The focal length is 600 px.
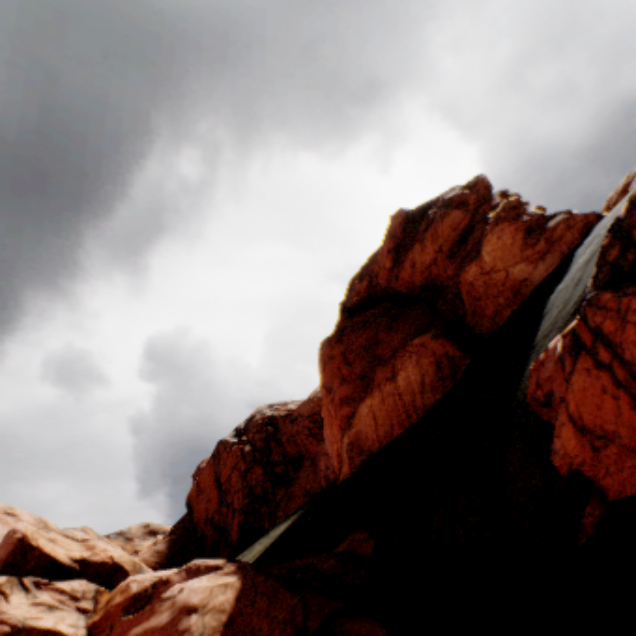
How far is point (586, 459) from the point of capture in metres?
9.49

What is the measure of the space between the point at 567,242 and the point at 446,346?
16.7ft

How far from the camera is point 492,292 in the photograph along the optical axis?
69.9 ft

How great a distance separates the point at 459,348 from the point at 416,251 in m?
4.66

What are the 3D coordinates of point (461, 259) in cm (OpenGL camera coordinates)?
(491, 186, -2335)

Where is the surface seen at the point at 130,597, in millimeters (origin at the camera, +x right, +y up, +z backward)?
(-5342, -7978, -15438)

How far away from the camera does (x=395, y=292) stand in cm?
2586

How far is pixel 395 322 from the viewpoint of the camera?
25044mm

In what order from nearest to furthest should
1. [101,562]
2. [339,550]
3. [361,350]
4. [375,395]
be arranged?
[339,550] < [101,562] < [375,395] < [361,350]

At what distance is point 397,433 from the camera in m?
22.5

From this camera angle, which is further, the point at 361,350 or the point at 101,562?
the point at 361,350

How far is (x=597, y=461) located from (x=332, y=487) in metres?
16.7

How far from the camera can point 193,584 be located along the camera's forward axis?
13566 millimetres

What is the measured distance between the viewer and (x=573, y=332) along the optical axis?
9.70 metres

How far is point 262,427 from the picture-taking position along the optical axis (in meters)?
44.1

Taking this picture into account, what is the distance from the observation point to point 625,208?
9.58 meters

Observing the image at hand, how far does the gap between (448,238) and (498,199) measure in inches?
94.2

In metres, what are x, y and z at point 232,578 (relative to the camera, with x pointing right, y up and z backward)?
(-2.05, -6.35, -13.58)

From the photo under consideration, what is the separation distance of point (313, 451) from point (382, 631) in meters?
29.1

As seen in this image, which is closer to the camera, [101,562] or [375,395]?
[101,562]

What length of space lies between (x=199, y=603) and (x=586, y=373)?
9.01m

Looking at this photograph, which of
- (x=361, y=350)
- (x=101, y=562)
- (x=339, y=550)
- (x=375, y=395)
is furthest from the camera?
(x=361, y=350)
